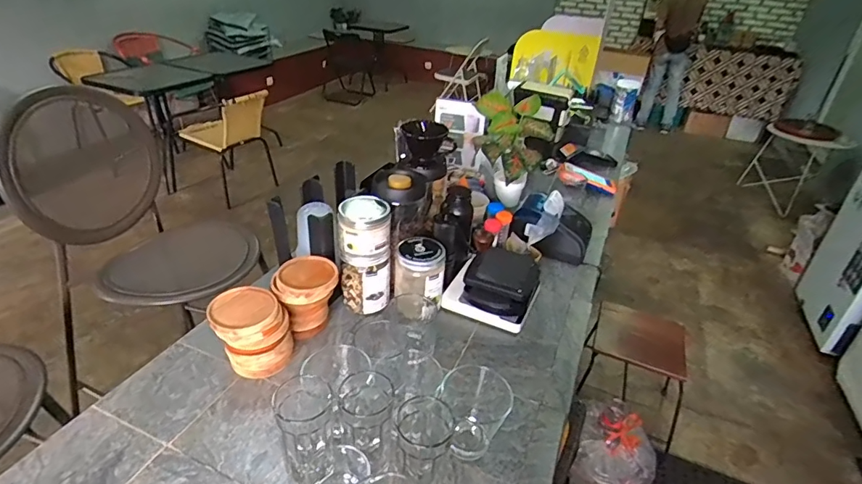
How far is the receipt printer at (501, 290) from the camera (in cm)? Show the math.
Edges: (468, 265), (534, 293)
Actual span ≈ 14.2 cm
Apparent span = sqrt((534 - 468)^2 + (293 - 265)^2) = 72 px
Focal length ≈ 470 px
Distance = focal length * actual span / apparent span = 470 * 14.2 / 72 = 92.7 cm
